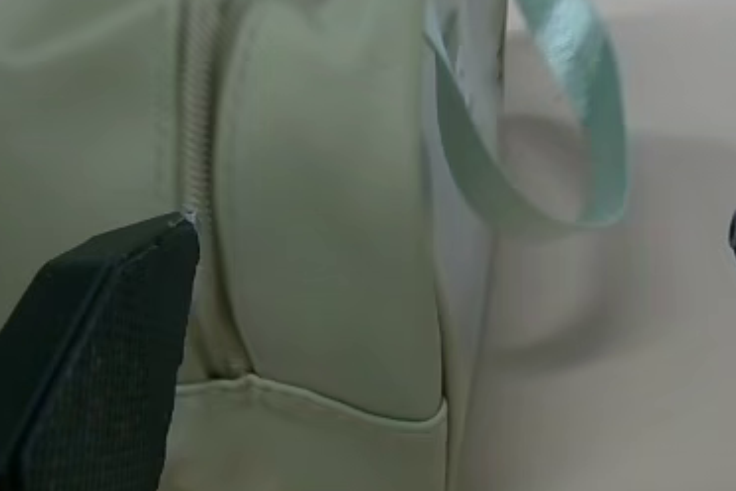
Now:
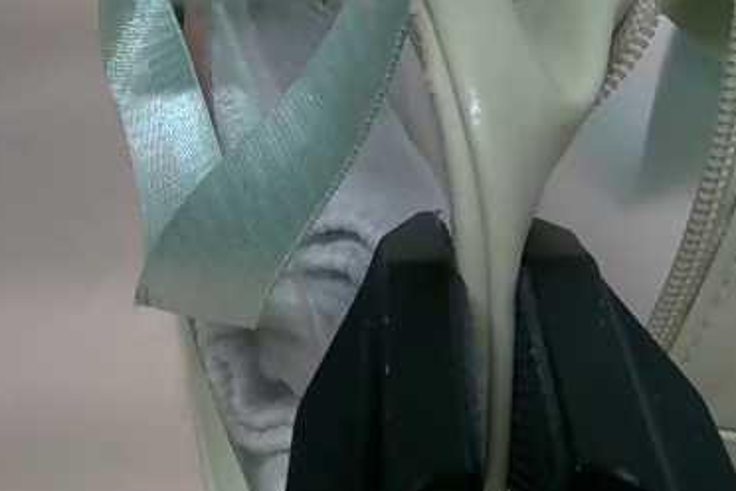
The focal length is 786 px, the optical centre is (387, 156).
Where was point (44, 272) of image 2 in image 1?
out of view
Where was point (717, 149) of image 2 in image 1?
moved
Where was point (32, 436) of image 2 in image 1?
out of view
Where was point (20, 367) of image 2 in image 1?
out of view
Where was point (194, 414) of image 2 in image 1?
out of view
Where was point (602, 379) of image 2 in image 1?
on the gripper
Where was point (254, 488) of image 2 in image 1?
out of view
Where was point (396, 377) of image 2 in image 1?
on the gripper
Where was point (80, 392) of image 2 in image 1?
out of view
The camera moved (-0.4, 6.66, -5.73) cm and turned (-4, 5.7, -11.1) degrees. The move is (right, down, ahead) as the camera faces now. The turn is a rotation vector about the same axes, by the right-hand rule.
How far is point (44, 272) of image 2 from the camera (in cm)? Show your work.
Same point in image 1: out of view, so can't triangulate
Depth by eye ≈ 23.1 cm
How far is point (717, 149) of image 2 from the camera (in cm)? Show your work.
Same point in image 1: it moved, so can't triangulate
Depth by eye ≈ 8.8 cm
